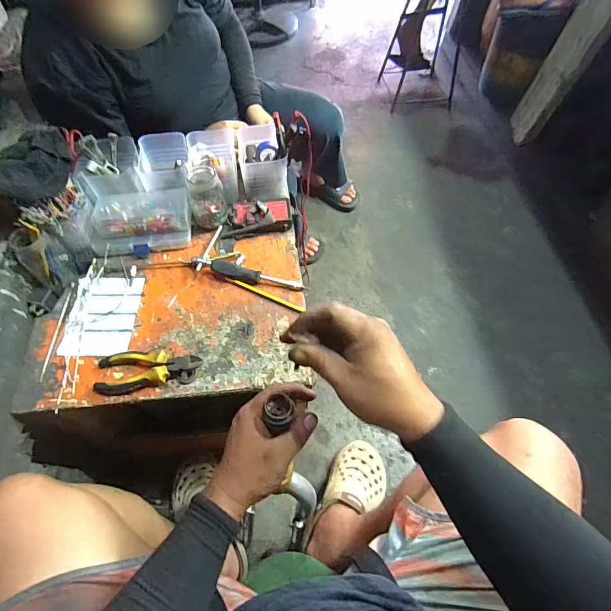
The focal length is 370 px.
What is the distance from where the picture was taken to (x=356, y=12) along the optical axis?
2.110m

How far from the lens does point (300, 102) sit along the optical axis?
3.119 ft

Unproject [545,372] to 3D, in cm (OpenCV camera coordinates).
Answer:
(64.9, 18.0, 110.8)

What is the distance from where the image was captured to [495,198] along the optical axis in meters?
1.468

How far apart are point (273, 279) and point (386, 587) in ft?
1.414

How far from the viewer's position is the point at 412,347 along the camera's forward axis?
111.0 centimetres

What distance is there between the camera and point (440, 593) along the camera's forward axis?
0.473 metres

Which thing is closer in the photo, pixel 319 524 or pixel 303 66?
pixel 319 524

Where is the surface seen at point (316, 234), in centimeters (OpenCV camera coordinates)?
(2.8, -24.5, 128.6)

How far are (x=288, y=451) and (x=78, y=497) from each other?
0.281 metres

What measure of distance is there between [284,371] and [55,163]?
0.479 metres

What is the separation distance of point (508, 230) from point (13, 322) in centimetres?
145.4

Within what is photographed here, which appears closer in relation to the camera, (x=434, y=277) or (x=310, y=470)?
(x=310, y=470)

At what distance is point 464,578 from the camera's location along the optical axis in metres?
0.473

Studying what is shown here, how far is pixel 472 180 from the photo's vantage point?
151.1 centimetres

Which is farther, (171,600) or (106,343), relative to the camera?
(106,343)

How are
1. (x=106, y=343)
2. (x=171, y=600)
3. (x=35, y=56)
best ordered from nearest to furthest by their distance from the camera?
(x=171, y=600) → (x=106, y=343) → (x=35, y=56)

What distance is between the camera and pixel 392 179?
1503mm

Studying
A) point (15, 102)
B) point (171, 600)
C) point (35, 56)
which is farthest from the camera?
point (15, 102)

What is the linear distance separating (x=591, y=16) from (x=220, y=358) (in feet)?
4.633

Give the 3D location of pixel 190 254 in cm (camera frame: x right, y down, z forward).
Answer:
(-20.9, -9.3, 64.8)

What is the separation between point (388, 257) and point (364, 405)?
1003mm

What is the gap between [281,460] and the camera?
1.306 ft
